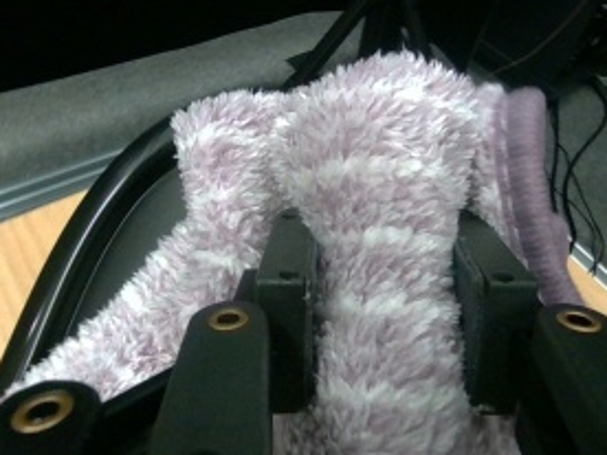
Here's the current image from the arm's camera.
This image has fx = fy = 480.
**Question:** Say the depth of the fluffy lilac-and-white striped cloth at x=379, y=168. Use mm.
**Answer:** Around 98 millimeters.

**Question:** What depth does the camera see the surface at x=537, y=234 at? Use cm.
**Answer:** Close to 11.2 centimeters.

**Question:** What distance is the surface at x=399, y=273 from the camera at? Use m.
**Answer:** Estimated at 0.091 meters.

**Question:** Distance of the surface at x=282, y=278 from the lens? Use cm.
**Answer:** Looks like 8.3 centimeters.

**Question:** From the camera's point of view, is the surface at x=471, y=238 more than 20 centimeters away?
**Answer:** no

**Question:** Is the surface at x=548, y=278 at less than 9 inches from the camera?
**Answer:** yes

